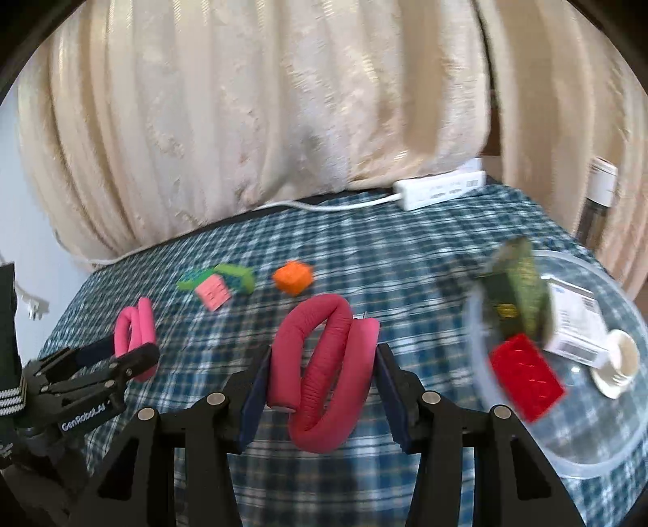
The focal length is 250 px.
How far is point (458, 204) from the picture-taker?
35.2 cm

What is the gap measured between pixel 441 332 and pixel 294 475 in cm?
16.0

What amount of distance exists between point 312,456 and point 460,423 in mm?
119

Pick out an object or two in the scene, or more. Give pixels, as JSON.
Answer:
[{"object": "clear bowl", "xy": [567, 458]}]

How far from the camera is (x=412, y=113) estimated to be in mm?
342

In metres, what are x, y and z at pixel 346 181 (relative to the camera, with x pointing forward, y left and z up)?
(0.409, -0.035, 0.185)

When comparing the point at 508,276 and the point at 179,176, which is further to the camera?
the point at 179,176

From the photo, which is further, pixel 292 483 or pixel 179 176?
pixel 179 176

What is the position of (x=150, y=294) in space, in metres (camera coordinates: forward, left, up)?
(0.349, 0.295, -0.013)

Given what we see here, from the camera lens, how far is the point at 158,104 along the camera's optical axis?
29.4 centimetres

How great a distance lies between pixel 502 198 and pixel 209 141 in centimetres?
54.2

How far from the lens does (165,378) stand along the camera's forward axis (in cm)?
21.2

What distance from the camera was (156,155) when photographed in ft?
1.162

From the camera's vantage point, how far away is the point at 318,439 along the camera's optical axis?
9.0cm

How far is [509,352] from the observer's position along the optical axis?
0.125 m

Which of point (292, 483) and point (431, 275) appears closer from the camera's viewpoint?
point (292, 483)

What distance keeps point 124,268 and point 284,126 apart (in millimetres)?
499

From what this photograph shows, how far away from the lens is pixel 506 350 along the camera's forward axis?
12.7 centimetres
